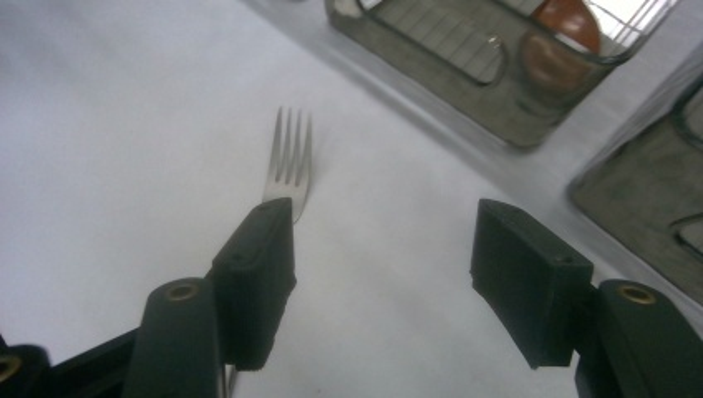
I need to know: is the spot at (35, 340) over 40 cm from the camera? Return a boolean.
False

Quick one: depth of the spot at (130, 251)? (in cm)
~19.8 cm

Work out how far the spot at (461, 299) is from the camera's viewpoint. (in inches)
~6.9 in

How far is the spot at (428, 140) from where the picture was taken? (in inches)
~7.9 in

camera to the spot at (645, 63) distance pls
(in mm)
~201 mm

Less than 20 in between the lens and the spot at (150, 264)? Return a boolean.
True

